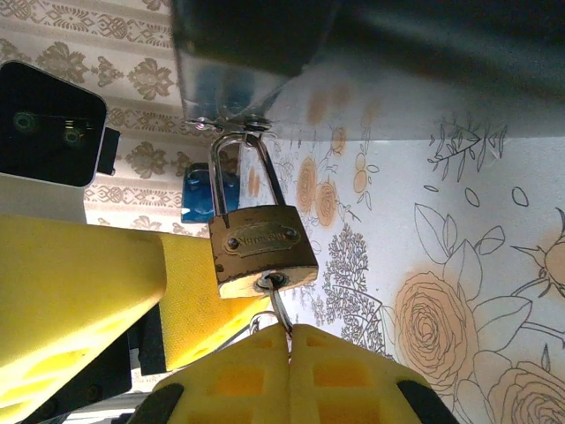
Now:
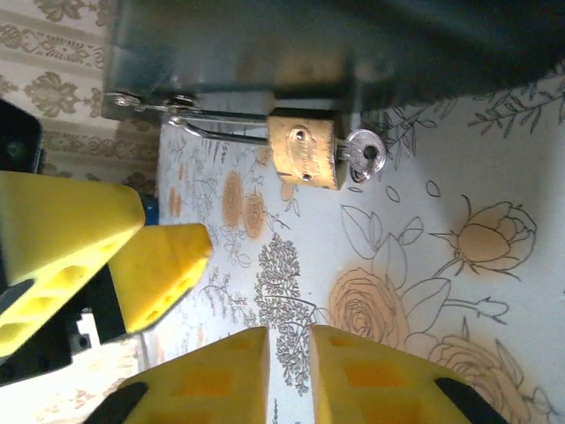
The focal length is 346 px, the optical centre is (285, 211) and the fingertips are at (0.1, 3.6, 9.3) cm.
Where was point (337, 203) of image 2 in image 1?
[411, 201]
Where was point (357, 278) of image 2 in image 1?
[426, 282]
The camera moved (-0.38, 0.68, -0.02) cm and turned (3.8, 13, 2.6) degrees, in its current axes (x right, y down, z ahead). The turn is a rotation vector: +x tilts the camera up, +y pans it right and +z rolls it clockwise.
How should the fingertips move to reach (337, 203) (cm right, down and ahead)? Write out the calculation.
Match in image 1: (411, 201)
Lens distortion: small
With the camera's turn undone = (411, 201) rotated by (-3.8, -13, -2.6) degrees = (327, 220)
Disparity in y = 220 - 203 = 17 px
Pixels from centre = 220 - 211 = 9 px
Depth = (focal length * move down - pixels from centre * move ahead) / disparity = (346 * 0.68 - 9 * (-0.02)) / 17 = (235.28 - (-0.18)) / 17 = 235.46 / 17 = 13.9 cm
Right of the camera = (x - centre x) * depth / focal length = (337 - 285) * 13.9 / 346 = 2.1 cm
Down from the camera = (y - centre y) * depth / focal length = (203 - 211) * 13.9 / 346 = -0.3 cm
Offset = (right, down, depth) - fingertips = (2.1, -0.3, 13.9) - (0.1, 3.6, 9.3) = (2.0, -3.9, 4.6) cm
Is that point where the fingertips would close? no
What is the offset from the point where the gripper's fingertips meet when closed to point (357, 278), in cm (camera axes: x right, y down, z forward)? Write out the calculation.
Match in image 1: (426, 282)
Lens distortion: small
With the camera's turn undone = (426, 282) rotated by (-3.8, -13, -2.6) degrees = (346, 297)
Disparity in y = 297 - 278 = 19 px
Pixels from centre = 297 - 211 = 86 px
Depth = (focal length * move down - pixels from centre * move ahead) / disparity = (346 * 0.68 - 86 * (-0.02)) / 19 = (235.28 - (-1.72)) / 19 = 237 / 19 = 12.5 cm
Right of the camera = (x - centre x) * depth / focal length = (357 - 285) * 12.5 / 346 = 2.6 cm
Down from the camera = (y - centre y) * depth / focal length = (278 - 211) * 12.5 / 346 = 2.4 cm
Offset = (right, down, depth) - fingertips = (2.6, 2.4, 12.5) - (0.1, 3.6, 9.3) = (2.5, -1.2, 3.2) cm
Is that point where the fingertips would close? no
